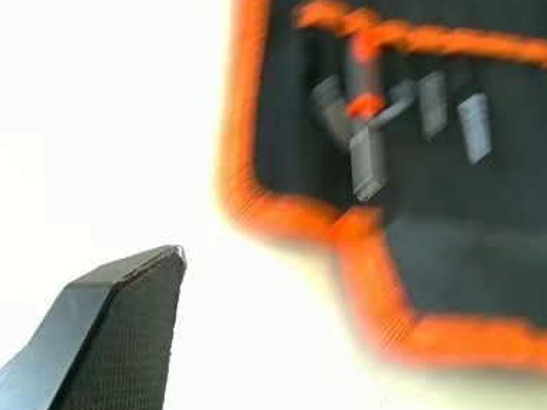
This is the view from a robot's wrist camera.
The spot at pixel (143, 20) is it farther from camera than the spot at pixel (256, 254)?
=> Yes
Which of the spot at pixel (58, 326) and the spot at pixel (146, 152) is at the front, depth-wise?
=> The spot at pixel (58, 326)
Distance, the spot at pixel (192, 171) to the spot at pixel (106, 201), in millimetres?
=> About 27 mm
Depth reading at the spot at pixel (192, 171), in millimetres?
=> About 181 mm
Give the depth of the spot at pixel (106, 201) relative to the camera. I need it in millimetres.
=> About 170 mm
